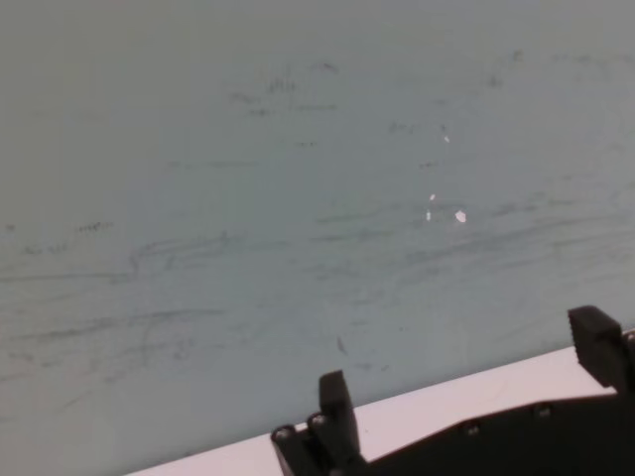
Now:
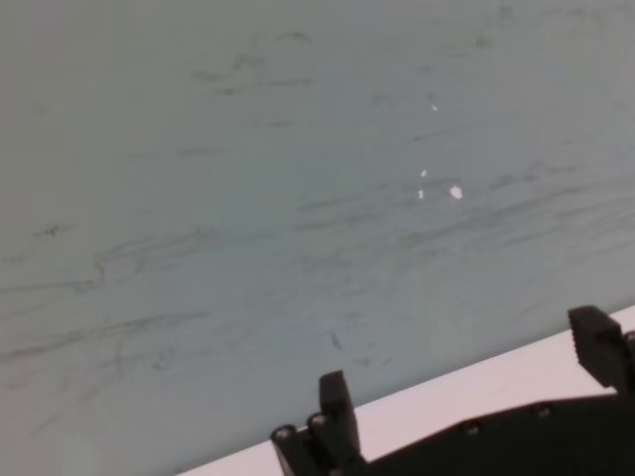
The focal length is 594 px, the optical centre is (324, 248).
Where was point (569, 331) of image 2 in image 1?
[557, 353]
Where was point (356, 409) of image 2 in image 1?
[356, 409]
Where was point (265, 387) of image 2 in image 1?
[273, 382]
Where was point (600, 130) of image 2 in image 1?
[598, 168]
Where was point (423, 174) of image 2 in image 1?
[431, 197]
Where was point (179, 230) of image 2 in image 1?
[206, 234]
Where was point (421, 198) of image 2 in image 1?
[428, 220]
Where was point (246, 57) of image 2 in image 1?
[279, 82]
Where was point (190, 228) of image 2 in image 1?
[217, 233]
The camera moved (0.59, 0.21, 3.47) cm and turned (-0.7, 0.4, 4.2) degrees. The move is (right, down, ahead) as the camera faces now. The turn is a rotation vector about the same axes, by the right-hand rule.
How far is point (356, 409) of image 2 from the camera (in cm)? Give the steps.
Same point in image 1: (356, 409)
Lens distortion: small
Corrected for the turn = (356, 409) rotated by (0.7, -0.4, -4.2) degrees = (363, 399)
Disparity in y = 399 − 409 = -10 px
Pixels from centre = 399 − 248 = 151 px
Depth = (focal length × move down − pixels from centre × move ahead) ÷ disparity = (594 × 0.21 − 151 × 3.47) ÷ (-10) = (124.74 − 523.97) ÷ (-10) = -399.23 ÷ (-10) = 39.9 cm
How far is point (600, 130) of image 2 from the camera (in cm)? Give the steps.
Same point in image 1: (598, 168)
Lens distortion: small
Corrected for the turn = (598, 168) rotated by (0.7, -0.4, -4.2) degrees = (587, 141)
Disparity in x = 587 − 600 = -13 px
Pixels from centre = 587 − 324 = 263 px
Depth = (focal length × move right − pixels from centre × move ahead) ÷ disparity = (594 × 0.59 − 263 × 3.47) ÷ (-13) = (350.46 − 912.61) ÷ (-13) = -562.15 ÷ (-13) = 43.2 cm
